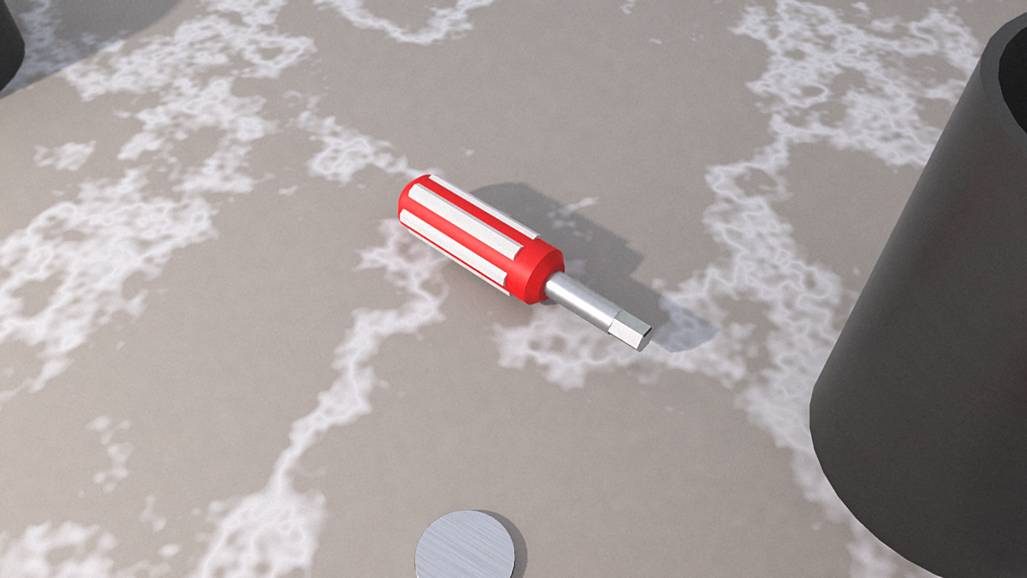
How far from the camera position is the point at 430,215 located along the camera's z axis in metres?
0.24

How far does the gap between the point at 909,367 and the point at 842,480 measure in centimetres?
4.6

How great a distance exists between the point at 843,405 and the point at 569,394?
2.73 inches

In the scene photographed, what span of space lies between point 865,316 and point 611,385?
0.07 m

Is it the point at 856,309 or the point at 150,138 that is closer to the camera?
the point at 856,309

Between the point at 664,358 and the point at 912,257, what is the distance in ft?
0.27

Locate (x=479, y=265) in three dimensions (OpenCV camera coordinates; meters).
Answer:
(-0.010, -0.007, 0.237)

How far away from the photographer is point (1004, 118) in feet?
0.44

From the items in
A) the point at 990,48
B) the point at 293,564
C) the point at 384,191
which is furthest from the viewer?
the point at 384,191

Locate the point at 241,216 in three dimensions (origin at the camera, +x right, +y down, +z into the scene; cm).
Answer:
(-8.9, -2.4, 26.7)

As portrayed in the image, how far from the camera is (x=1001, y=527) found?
6.62 inches

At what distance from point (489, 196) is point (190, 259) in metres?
0.10

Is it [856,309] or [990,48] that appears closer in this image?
[990,48]

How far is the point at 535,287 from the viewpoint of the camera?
0.757ft

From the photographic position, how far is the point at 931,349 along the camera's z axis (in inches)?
6.21

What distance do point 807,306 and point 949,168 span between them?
0.10 metres

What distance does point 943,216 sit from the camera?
0.490 ft

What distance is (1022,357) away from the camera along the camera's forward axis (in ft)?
0.46

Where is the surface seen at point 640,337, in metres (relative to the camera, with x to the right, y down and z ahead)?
(0.034, 0.013, 0.219)

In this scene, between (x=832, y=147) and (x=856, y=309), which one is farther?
(x=832, y=147)

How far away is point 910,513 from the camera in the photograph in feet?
0.60

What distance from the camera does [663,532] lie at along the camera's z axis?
0.643ft

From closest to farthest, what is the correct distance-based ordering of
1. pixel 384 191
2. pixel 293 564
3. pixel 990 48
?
pixel 990 48 → pixel 293 564 → pixel 384 191
